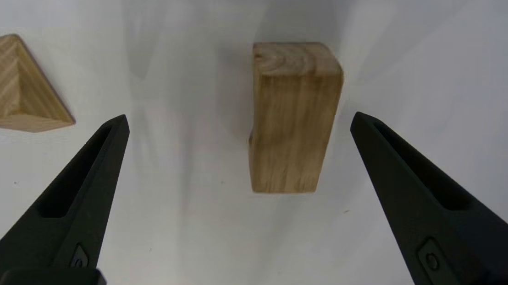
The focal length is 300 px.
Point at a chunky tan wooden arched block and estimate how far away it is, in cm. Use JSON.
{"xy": [294, 114], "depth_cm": 10.8}
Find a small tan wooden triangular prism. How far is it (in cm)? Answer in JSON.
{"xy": [13, 85], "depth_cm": 12.1}
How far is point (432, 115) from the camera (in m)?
0.145
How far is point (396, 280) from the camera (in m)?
0.248
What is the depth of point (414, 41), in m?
0.122
